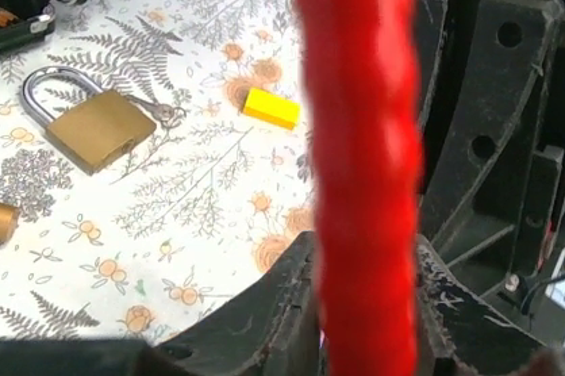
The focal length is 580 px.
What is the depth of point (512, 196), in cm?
19.3
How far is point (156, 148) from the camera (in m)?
0.49
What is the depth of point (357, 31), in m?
0.07
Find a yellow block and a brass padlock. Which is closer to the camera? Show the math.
Yellow block: pixel (273, 110), depth ≈ 54.5 cm
Brass padlock: pixel (103, 127), depth ≈ 46.0 cm
Compare the depths: 46.0 < 54.5
Answer: brass padlock
